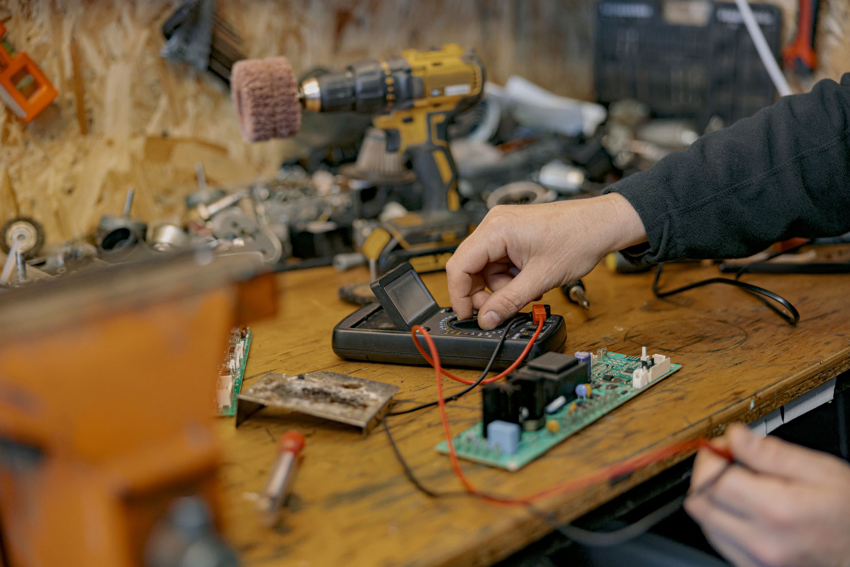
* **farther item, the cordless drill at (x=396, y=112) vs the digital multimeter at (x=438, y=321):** The cordless drill
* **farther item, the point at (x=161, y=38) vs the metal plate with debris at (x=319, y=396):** The point at (x=161, y=38)
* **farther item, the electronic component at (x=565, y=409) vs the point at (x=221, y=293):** The electronic component at (x=565, y=409)
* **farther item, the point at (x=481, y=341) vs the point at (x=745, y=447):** The point at (x=481, y=341)
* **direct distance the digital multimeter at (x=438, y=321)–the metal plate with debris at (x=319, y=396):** 0.15 m
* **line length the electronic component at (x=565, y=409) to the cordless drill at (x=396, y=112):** 0.48 m
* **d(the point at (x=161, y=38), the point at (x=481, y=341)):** 0.58 m
